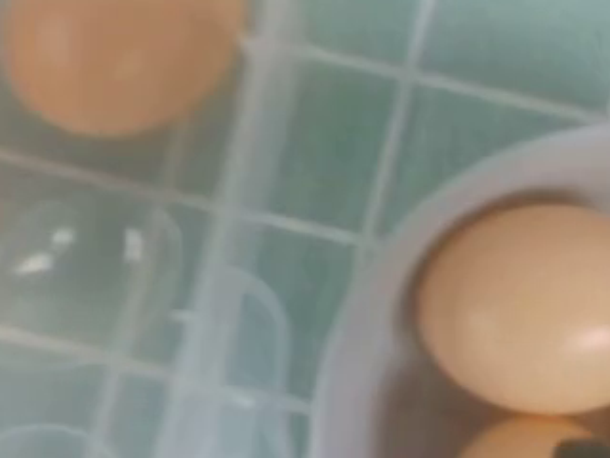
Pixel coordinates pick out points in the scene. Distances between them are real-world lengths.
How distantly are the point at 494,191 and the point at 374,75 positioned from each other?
0.191 feet

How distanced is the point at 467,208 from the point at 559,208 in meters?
0.019

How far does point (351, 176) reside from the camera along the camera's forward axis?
0.270 meters

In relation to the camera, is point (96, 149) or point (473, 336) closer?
point (473, 336)

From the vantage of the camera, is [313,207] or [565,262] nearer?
[565,262]

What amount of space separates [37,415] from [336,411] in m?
0.086

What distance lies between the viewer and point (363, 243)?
0.268 m

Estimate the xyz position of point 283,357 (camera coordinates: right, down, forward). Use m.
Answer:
(-0.005, 0.030, 0.267)

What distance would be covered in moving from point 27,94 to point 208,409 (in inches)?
3.15

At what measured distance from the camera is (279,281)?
0.884 ft

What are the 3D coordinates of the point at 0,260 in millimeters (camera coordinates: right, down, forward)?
(-70, 8, 275)

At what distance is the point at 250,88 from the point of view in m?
0.273

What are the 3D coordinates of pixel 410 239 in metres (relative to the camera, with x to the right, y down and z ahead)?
(0.020, 0.002, 0.222)

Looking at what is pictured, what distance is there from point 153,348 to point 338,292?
0.045 m

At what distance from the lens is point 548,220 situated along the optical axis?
0.740ft

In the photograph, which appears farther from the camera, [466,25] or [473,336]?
[466,25]

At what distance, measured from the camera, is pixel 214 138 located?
27.4cm

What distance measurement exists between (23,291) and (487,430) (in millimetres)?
113

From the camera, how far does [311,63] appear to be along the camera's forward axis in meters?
0.274

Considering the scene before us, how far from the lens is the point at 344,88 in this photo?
0.273m

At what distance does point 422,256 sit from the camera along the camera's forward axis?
233 millimetres
